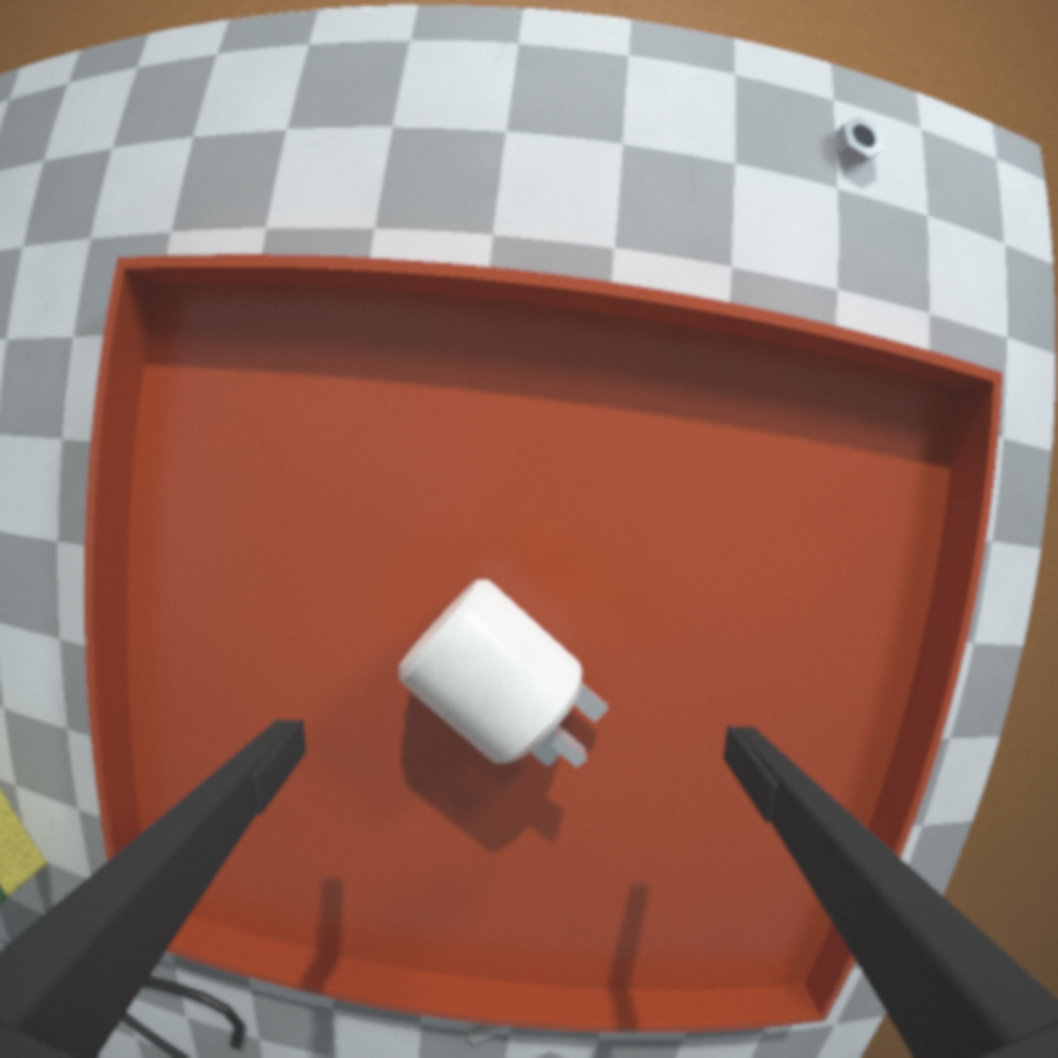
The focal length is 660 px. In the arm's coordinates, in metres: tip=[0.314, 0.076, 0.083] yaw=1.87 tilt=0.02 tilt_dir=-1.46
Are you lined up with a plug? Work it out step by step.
Plug: at (499, 679)
Going straight down, the gripper lands at: (516, 715)
Offset right in the picture ≈ -0.005 m
Offset up in the picture ≈ 0.011 m
Picture right, in the arm's axes = (cos(yaw), sin(yaw)) = (cos(1.87), sin(1.87)) = (-0.295, 0.956)
Picture up, in the arm's axes = (-sin(yaw), cos(yaw)) = (-0.956, -0.295)
Move = offset right × picture right + offset up × picture up = -0.005 × (-0.295, 0.956) + 0.011 × (-0.956, -0.295) = (-0.009, -0.008) m
Target = tip + move = (0.314, 0.076) + (-0.009, -0.008) = (0.305, 0.068) m
Length of the move = √((-0.009)² + (-0.008)²) = 0.012 m
Lined up (within 0.02 m)? 0.012 < 0.02, so yes
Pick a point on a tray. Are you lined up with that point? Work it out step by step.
Tray: at (616, 525)
Going straight down, the gripper lands at: (516, 715)
Offset right in the picture ≈ 0.031 m
Offset up in the picture ≈ 0.050 m
Picture right, in the arm's axes = (cos(yaw), sin(yaw)) = (cos(1.87), sin(1.87)) = (-0.295, 0.956)
Picture up, in the arm's axes = (-sin(yaw), cos(yaw)) = (-0.956, -0.295)
Move = offset right × picture right + offset up × picture up = 0.031 × (-0.295, 0.956) + 0.050 × (-0.956, -0.295) = (-0.057, 0.015) m
Target = tip + move = (0.314, 0.076) + (-0.057, 0.015) = (0.257, 0.091) m
Length of the move = √((-0.057)² + 0.015²) = 0.059 m
Lined up (within 0.02 m)? 0.059 ≥ 0.02, so no
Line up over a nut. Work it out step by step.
Nut: at (854, 146)
Going straight down, the gripper lands at: (516, 715)
Offset right in the picture ≈ 0.122 m
Offset up in the picture ≈ 0.193 m
Picture right, in the arm's axes = (cos(yaw), sin(yaw)) = (cos(1.87), sin(1.87)) = (-0.295, 0.956)
Picture up, in the arm's axes = (-sin(yaw), cos(yaw)) = (-0.956, -0.295)
Move = offset right × picture right + offset up × picture up = 0.122 × (-0.295, 0.956) + 0.193 × (-0.956, -0.295) = (-0.220, 0.060) m
Target = tip + move = (0.314, 0.076) + (-0.220, 0.060) = (0.094, 0.136) m
Length of the move = √((-0.220)² + 0.060²) = 0.228 m
Lined up already (within 0.02 m)? 0.228 ≥ 0.02, so no
